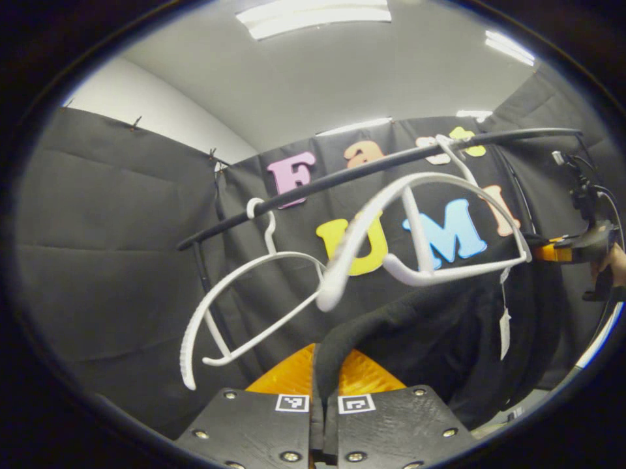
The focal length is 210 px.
In camera coordinates, the black rail at (325, 182) has a depth of 26.6cm.
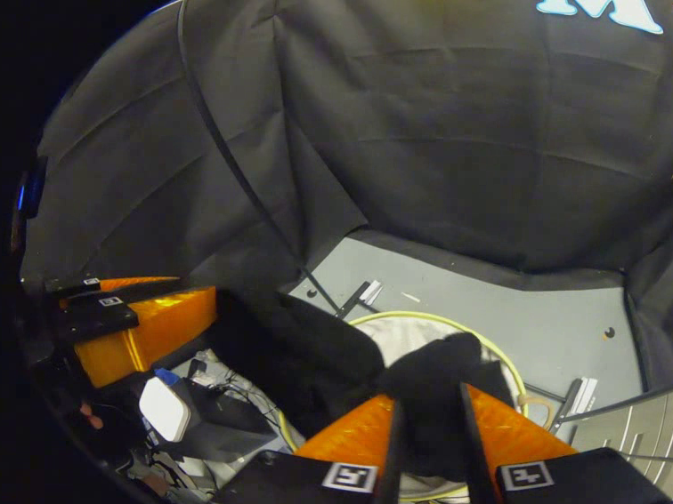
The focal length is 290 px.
In camera coordinates, point (591, 155) has a depth of 47.1cm.
